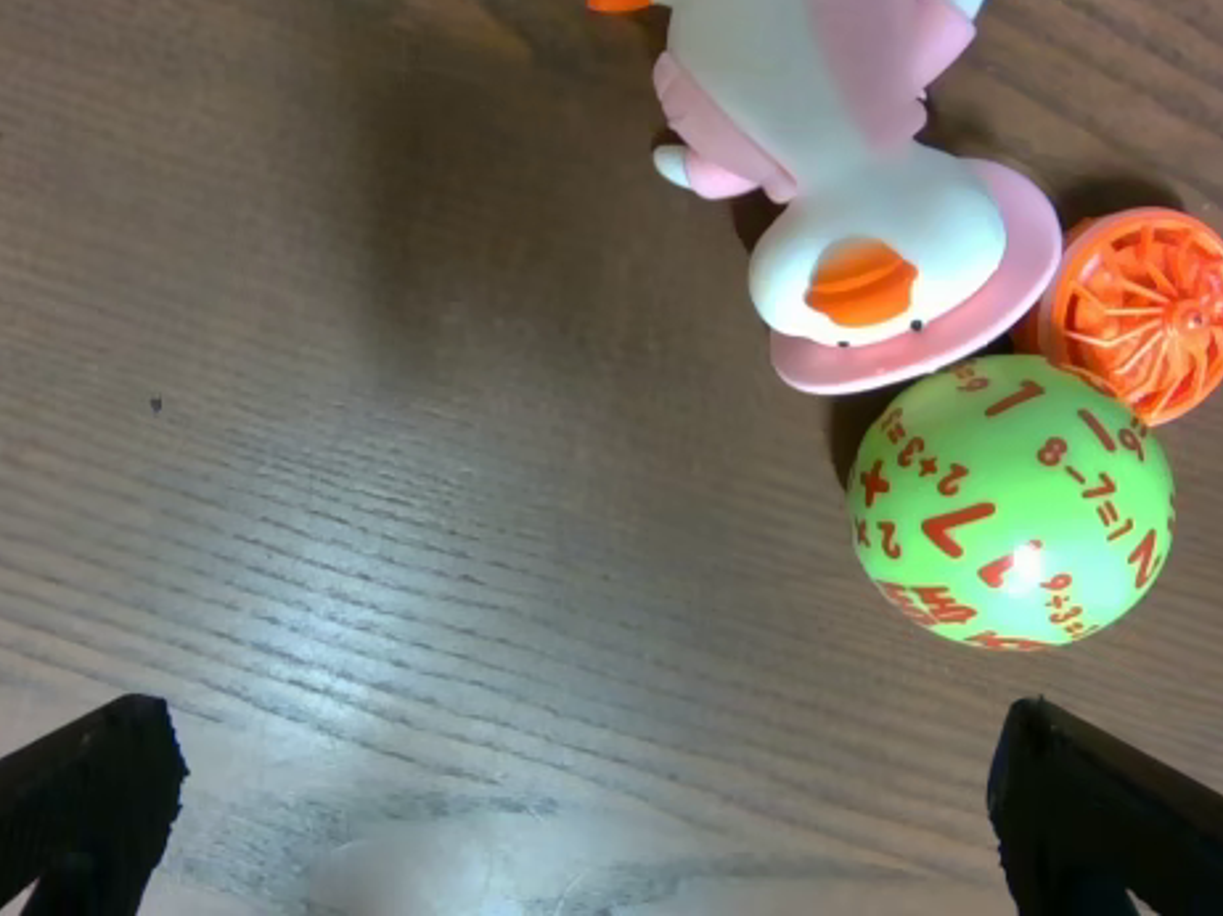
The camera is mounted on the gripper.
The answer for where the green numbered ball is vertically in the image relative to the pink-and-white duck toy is down.
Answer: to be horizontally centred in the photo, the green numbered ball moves left.
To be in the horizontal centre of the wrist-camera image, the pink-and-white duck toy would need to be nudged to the left.
